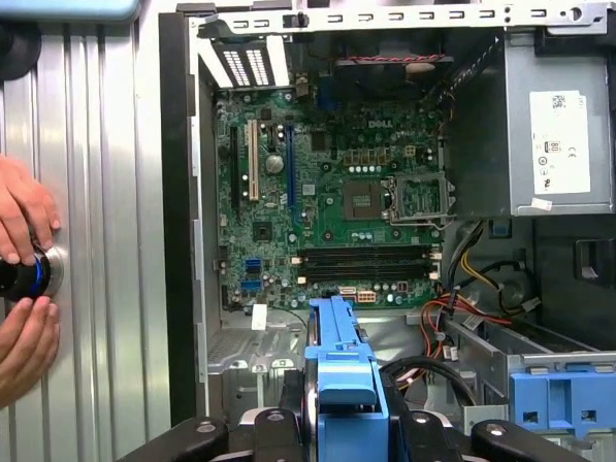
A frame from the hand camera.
<question>Say which is more distant from the camera: the spot at (348,327) or the blue rail seen at (342,382).</question>
<answer>spot at (348,327)</answer>
<question>What's the distance to the spot at (172,85) from the camera position? In millimetres, please. Number only.</question>
<answer>294</answer>
<question>Range to the spot at (279,439)? In millimetres, please. Number only.</question>
<answer>97</answer>
<question>Distance of the spot at (450,17) from camera < 150 millimetres?</question>
<answer>no</answer>
